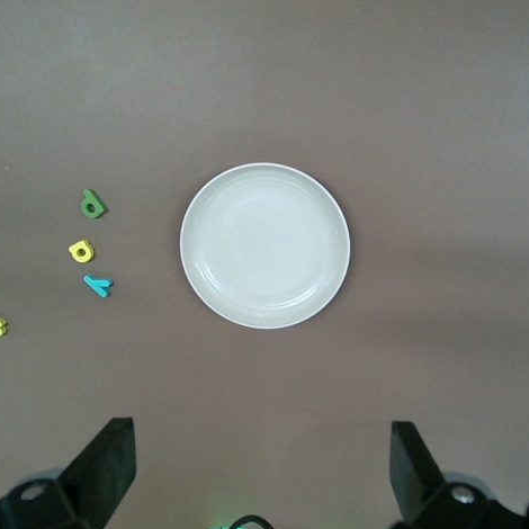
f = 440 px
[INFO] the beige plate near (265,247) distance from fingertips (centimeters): 37.7
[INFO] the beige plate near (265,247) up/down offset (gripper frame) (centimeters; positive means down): -4.7
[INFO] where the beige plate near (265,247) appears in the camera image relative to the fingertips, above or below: above
